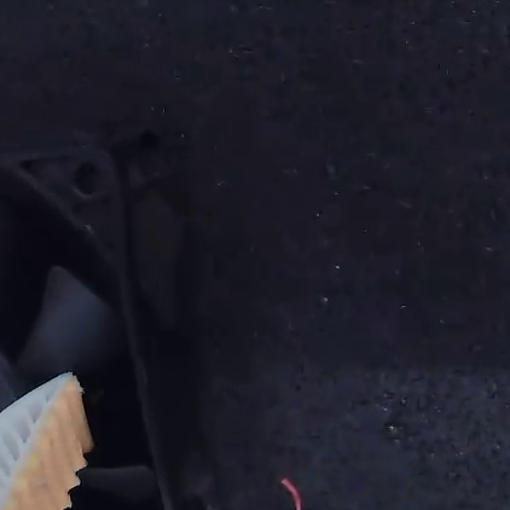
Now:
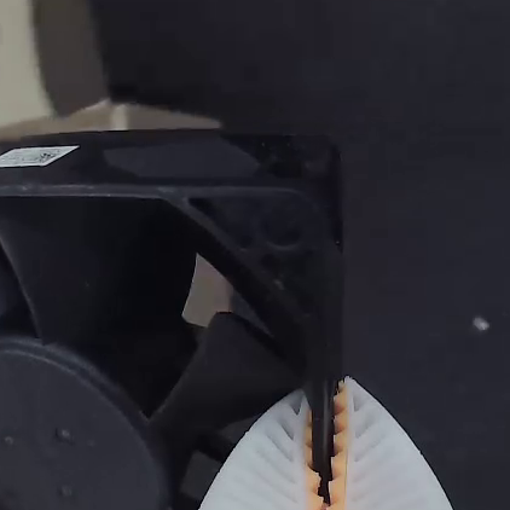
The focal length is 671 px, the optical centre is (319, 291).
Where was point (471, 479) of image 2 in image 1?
out of view
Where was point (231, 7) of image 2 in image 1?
out of view
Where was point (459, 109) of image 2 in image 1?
out of view
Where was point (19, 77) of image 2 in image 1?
out of view
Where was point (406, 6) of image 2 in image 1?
out of view
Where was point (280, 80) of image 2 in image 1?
out of view
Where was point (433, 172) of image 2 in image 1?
out of view
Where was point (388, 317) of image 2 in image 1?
out of view
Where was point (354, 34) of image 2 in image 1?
out of view
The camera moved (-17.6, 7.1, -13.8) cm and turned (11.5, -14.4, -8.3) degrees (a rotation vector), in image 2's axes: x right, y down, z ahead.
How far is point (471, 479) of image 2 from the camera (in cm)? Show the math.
Same point in image 1: out of view, so can't triangulate
Depth ≈ 31.4 cm
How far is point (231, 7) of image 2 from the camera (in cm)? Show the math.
Same point in image 1: out of view, so can't triangulate
Depth ≈ 30.6 cm
